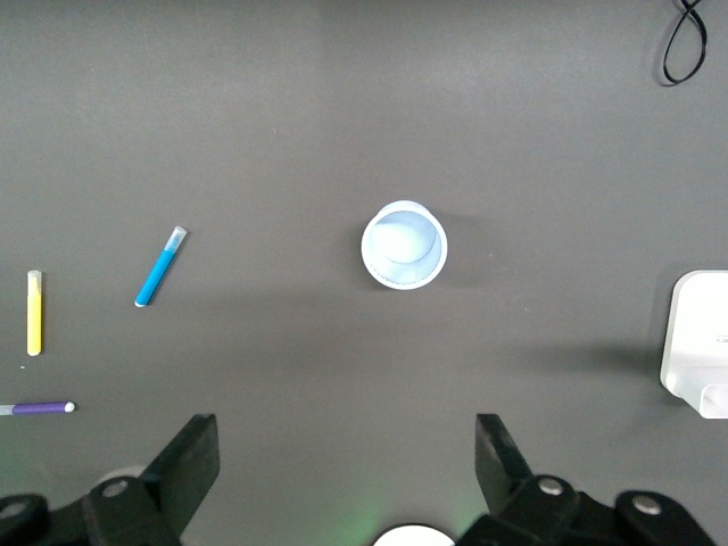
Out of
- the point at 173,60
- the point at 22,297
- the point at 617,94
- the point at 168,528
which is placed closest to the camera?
the point at 168,528

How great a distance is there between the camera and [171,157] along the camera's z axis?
0.564m

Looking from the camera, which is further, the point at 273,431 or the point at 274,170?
the point at 273,431

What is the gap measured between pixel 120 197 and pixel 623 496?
642 mm

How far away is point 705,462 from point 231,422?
2.212ft

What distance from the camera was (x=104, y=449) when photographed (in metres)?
0.701

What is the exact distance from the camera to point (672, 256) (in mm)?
533

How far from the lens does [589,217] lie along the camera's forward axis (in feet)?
1.741

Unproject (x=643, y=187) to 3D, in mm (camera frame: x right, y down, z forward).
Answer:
(326, -104, 516)

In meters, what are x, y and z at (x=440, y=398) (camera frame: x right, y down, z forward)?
(0.103, 0.173, 0.615)

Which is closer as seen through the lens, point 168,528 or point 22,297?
point 168,528

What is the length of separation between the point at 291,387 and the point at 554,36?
1.813 feet

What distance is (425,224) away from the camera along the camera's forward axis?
51.9 centimetres

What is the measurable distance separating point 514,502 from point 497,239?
47.6cm

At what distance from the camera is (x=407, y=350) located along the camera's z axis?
601mm

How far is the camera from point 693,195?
0.512 m

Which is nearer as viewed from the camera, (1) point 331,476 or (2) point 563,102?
(2) point 563,102

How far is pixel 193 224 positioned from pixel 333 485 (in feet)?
1.438

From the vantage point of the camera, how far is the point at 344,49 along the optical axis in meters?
0.510

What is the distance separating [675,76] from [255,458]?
744 millimetres

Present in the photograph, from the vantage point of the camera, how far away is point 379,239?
55.2 centimetres

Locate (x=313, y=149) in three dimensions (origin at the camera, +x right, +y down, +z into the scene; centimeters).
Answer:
(-6.7, -15.5, 54.3)

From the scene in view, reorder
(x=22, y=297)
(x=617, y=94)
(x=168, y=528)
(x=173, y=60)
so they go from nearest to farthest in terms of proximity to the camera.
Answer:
(x=168, y=528) → (x=617, y=94) → (x=173, y=60) → (x=22, y=297)
